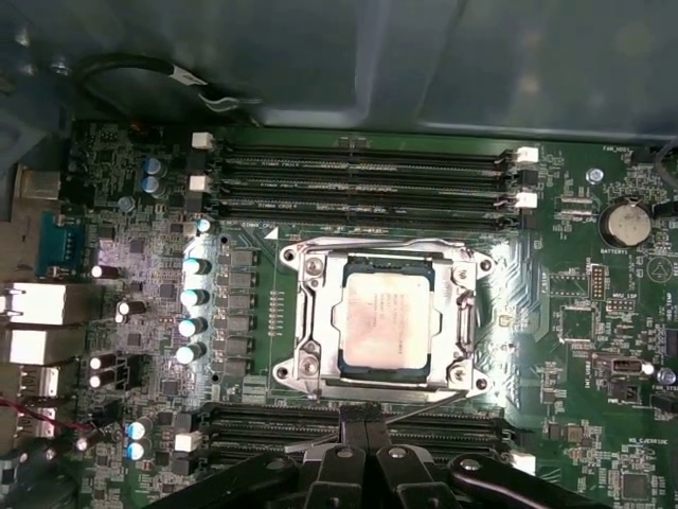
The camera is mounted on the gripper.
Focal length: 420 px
Report the point-to-point distance between pixel <168, 322> and the cpu cover seen at <307, 318>.
[A] 3 inches [B] 1 inch
-> A
Find the distance between pixel <18, 397> and the camera.
[A] 5 inches [B] 7 inches
-> B
Estimate, in the real 3D scene, the distance from the thin lever seen at <434, 405> to pixel <634, 133>.
[A] 6 inches [B] 4 inches
-> A
Please give distance of pixel <34, 470> from pixel <96, 209>.
[A] 5 inches [B] 3 inches [C] 7 inches
-> A
